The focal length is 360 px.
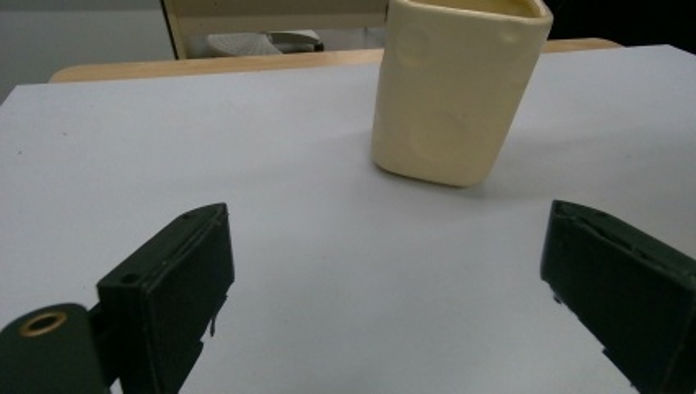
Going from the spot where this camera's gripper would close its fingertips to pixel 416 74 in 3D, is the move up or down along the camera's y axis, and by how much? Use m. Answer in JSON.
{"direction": "up", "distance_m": 0.075}

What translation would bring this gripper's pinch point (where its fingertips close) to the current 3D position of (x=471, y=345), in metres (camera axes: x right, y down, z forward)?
(0.047, 0.060, 0.048)

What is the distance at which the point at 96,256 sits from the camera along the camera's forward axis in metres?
0.18

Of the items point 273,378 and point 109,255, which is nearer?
point 273,378

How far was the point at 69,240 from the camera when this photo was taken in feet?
0.63

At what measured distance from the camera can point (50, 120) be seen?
0.28 metres

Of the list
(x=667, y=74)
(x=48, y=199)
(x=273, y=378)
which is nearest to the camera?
(x=273, y=378)

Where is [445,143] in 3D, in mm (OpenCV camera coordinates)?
(60, -33, 219)

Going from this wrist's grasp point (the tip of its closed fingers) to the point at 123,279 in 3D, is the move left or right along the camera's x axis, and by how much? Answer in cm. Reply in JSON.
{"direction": "left", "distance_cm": 4.9}

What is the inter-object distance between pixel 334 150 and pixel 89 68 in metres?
0.32

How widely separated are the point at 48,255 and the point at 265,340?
5.00 inches

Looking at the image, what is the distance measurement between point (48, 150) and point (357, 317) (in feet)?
0.81

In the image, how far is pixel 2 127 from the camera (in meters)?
0.27

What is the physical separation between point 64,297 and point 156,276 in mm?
148

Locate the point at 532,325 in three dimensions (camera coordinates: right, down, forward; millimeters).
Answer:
(89, 62, 171)

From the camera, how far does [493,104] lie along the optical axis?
0.650ft

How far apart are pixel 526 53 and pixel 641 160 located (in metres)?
0.19

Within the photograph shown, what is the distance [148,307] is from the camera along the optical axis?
0.06 meters

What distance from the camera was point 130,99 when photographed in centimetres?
30.8

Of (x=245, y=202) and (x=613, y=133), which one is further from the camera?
(x=613, y=133)

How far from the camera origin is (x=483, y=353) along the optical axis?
0.522 ft

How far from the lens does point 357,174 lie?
0.25 metres

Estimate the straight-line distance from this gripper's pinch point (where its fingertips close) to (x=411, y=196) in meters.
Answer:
0.13

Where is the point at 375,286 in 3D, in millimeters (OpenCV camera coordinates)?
(14, 46, 183)

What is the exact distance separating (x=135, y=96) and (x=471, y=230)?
0.984 feet

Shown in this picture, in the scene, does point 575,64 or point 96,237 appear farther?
point 575,64

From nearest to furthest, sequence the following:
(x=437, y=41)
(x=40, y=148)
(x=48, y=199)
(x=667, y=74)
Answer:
(x=437, y=41) → (x=48, y=199) → (x=40, y=148) → (x=667, y=74)
